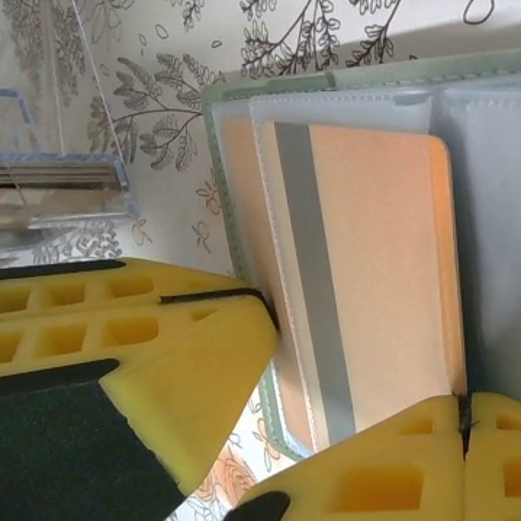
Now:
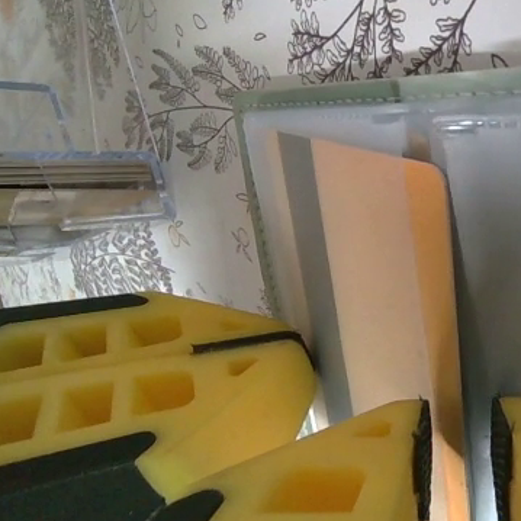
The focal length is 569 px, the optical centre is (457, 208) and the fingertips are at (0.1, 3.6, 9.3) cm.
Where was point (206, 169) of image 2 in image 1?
[168, 168]
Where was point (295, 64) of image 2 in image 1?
[247, 68]
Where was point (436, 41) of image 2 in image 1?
[365, 45]
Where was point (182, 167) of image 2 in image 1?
[145, 168]
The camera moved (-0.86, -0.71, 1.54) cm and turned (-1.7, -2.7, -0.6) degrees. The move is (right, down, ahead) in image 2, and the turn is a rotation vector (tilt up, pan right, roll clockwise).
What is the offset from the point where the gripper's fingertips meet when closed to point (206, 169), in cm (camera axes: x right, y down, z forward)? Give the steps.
In image 1: (168, 168)
Lens distortion: small
Corrected for the turn = (168, 168) rotated by (1.7, 2.7, 0.6) degrees = (201, 149)
Disparity in y = 149 - 169 = -20 px
Pixels from centre = 149 - 208 = -59 px
Depth = (focal length * move down - pixels from centre * move ahead) / disparity = (569 * (-0.71) - (-59) * 1.54) / (-20) = (-403.99 - (-90.86)) / (-20) = -313.13 / (-20) = 15.7 cm
Right of the camera = (x - centre x) * depth / focal length = (206 - 457) * 15.7 / 569 = -6.9 cm
Down from the camera = (y - centre y) * depth / focal length = (169 - 208) * 15.7 / 569 = -1.1 cm
Offset = (right, down, depth) - fingertips = (-6.9, -1.1, 15.7) - (0.1, 3.6, 9.3) = (-7.0, -4.7, 6.4) cm
Between the fingers? no
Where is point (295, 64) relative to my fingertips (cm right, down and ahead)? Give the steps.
In image 1: (247, 68)
Lens distortion: small
Corrected for the turn = (247, 68) rotated by (1.7, 2.7, 0.6) degrees = (277, 50)
Disparity in x = 277 - 295 = -18 px
Pixels from centre = 277 - 457 = -180 px
Depth = (focal length * move right - pixels from centre * move ahead) / disparity = (569 * (-0.86) - (-180) * 1.54) / (-18) = (-489.34 - (-277.2)) / (-18) = -212.14 / (-18) = 11.8 cm
Right of the camera = (x - centre x) * depth / focal length = (295 - 457) * 11.8 / 569 = -3.4 cm
Down from the camera = (y - centre y) * depth / focal length = (64 - 208) * 11.8 / 569 = -3.0 cm
Offset = (right, down, depth) - fingertips = (-3.4, -3.0, 11.8) - (0.1, 3.6, 9.3) = (-3.5, -6.6, 2.5) cm
Between the fingers? no
